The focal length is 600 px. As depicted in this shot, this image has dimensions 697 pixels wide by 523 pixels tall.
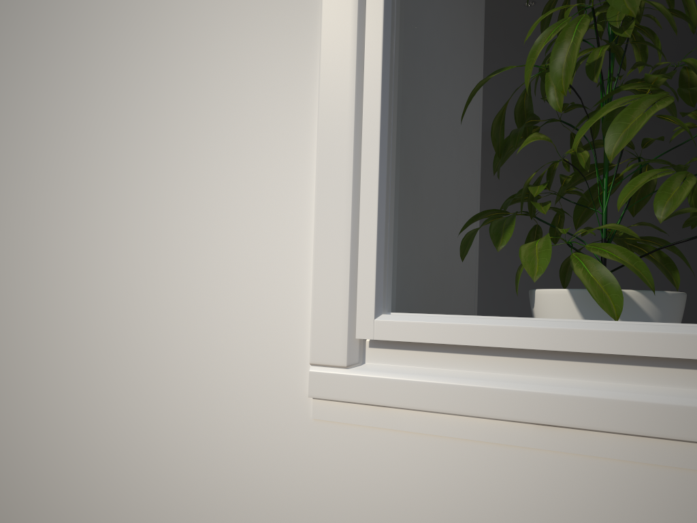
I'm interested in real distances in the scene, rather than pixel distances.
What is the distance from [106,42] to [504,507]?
2.26ft

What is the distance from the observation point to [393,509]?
545mm

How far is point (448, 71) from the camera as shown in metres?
1.05

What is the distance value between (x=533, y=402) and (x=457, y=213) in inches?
26.0

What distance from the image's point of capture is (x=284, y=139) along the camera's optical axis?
2.02 ft

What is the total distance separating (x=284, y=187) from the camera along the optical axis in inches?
24.2

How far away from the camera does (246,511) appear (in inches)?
24.3

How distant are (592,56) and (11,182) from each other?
2.42 ft

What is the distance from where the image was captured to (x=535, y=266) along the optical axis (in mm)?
537

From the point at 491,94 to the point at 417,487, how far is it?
15.0 ft

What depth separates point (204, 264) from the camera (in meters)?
0.66

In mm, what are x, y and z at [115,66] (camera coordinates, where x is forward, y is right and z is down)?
(733, -283, -265)

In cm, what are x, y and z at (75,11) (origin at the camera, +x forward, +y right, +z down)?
(77, -35, -35)

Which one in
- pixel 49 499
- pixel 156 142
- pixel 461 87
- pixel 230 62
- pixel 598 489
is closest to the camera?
pixel 598 489

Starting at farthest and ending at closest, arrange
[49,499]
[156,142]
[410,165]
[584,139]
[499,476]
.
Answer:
[584,139] → [410,165] → [49,499] → [156,142] → [499,476]

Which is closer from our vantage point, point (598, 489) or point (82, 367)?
point (598, 489)

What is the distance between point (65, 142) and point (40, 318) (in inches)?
8.9

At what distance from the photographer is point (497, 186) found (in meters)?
5.57

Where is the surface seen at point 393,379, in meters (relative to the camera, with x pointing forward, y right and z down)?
(0.54, 0.04, 0.09)

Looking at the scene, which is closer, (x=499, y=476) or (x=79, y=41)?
(x=499, y=476)

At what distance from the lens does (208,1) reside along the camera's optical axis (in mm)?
669

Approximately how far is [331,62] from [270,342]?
0.28 meters

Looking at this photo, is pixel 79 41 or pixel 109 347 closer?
pixel 109 347
